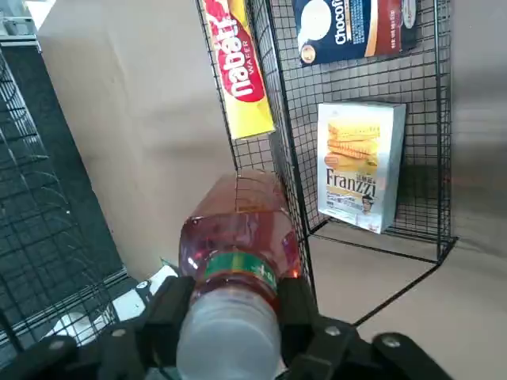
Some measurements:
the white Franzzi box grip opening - 0.10 metres
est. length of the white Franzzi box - 0.16 metres
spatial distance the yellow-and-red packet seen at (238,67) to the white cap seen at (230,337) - 0.19 metres
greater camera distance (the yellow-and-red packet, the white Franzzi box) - The white Franzzi box
